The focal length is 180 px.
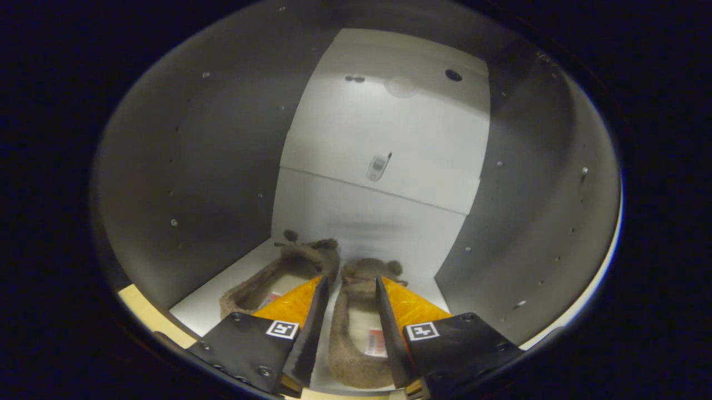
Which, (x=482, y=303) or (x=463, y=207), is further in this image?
(x=463, y=207)

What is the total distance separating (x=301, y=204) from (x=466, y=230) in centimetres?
29.0

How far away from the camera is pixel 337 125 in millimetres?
272

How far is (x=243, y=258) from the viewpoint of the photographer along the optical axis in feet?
0.766

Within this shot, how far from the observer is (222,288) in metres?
0.156

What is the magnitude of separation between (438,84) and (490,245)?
0.324 metres

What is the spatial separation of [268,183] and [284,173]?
0.117 feet

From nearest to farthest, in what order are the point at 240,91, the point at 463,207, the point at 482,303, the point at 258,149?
1. the point at 240,91
2. the point at 482,303
3. the point at 258,149
4. the point at 463,207

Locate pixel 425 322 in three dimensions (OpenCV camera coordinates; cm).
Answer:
(3.1, 6.5, 6.8)

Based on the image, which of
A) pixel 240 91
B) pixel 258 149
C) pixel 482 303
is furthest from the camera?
pixel 258 149

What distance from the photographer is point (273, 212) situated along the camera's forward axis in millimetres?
317

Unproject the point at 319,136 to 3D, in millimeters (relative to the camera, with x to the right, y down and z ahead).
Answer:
(-70, -135, 277)

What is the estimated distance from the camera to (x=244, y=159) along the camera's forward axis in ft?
0.635

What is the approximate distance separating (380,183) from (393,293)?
207mm

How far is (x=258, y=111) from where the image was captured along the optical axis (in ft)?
0.580

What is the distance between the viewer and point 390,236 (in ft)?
1.014

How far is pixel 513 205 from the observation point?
0.170 meters

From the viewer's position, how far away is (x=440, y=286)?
28.2cm

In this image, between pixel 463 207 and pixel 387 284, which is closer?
pixel 387 284

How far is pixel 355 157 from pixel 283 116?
14.3 centimetres

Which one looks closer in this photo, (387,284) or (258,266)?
(387,284)

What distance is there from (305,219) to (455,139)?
12.15 inches

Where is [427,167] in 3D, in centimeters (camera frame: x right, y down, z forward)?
(10.7, -7.4, 27.6)
